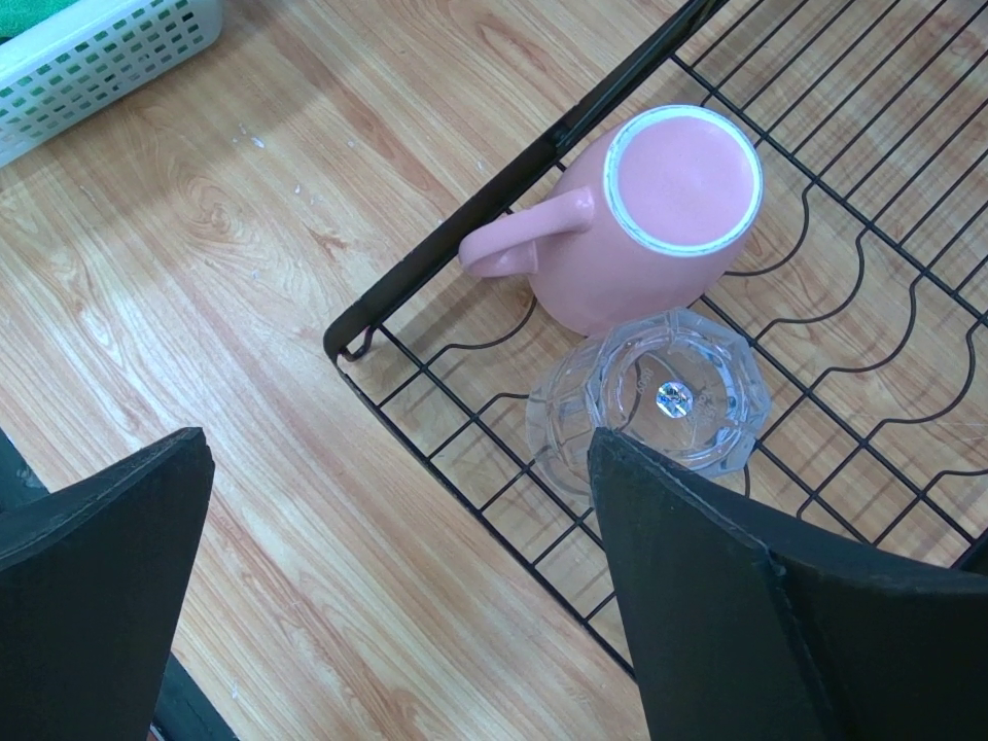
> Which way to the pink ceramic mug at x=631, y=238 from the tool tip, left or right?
right
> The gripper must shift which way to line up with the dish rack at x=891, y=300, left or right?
right
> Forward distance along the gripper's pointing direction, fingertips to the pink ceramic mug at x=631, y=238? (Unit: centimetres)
10.3
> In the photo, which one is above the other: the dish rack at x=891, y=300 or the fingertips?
the dish rack at x=891, y=300
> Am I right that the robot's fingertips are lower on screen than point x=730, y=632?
no
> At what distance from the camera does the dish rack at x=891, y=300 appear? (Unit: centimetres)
35.6
